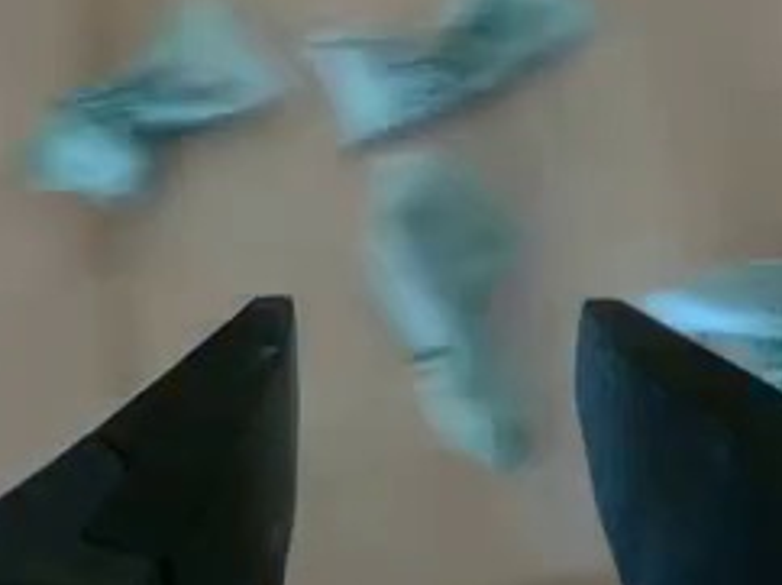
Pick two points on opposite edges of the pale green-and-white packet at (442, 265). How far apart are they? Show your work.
Actual span ≈ 5.4 cm
Endpoints: (435, 157), (454, 448)
Span in the image = √((454 - 435)² + (448 - 157)²) = 292 px
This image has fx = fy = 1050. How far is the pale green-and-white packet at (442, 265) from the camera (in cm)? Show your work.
Depth = focal length × actual span / span in the image = 1050 × 5.4 / 292 = 19.4 cm
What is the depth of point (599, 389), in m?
0.10
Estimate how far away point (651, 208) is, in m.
0.20
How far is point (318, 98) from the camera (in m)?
0.21
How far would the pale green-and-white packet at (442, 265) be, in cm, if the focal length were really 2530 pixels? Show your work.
Depth = focal length × actual span / span in the image = 2530 × 5.4 / 292 = 46.8 cm
